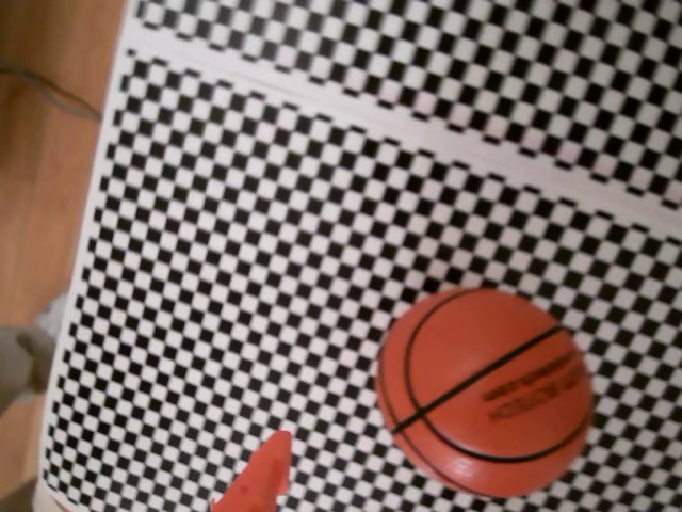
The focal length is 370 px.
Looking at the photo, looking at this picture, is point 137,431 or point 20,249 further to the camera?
point 20,249

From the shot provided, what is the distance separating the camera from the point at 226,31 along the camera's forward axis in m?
0.128

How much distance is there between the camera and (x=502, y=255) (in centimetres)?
13.4

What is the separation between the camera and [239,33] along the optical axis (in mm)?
128

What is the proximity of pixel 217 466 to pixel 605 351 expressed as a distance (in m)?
0.162

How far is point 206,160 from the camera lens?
0.451ft

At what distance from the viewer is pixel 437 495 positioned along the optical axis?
15.2 cm

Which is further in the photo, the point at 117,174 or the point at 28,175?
the point at 28,175

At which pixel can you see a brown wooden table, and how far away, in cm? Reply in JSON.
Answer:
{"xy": [48, 160], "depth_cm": 62.3}

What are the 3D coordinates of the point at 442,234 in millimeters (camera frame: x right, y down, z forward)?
(38, -10, 134)

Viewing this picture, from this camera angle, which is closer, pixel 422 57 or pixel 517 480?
pixel 517 480

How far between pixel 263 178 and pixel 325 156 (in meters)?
0.024

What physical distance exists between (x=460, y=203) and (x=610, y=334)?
7.3 cm

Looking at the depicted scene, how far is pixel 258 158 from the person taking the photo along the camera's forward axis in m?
0.136

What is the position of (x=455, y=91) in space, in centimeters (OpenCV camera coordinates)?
(3.9, -5.7, 12.5)

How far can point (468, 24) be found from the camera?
12.1cm

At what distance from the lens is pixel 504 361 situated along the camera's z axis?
8.6 centimetres

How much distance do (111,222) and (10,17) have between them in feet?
2.397
